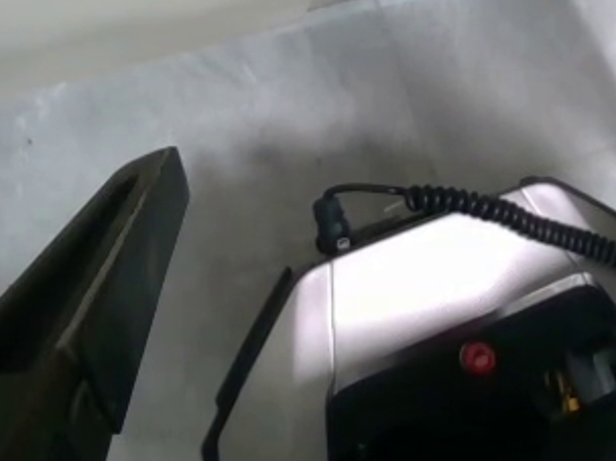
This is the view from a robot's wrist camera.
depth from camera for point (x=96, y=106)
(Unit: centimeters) Roughly 71.4 centimeters.
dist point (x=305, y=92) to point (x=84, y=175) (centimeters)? Roughly 25.1 centimeters.
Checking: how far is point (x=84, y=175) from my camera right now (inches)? Roughly 28.0 inches.
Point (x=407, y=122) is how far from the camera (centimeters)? Roughly 76.7 centimeters.
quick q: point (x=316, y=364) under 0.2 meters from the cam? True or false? False.
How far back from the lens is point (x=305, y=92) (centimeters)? Roughly 75.0 centimeters.
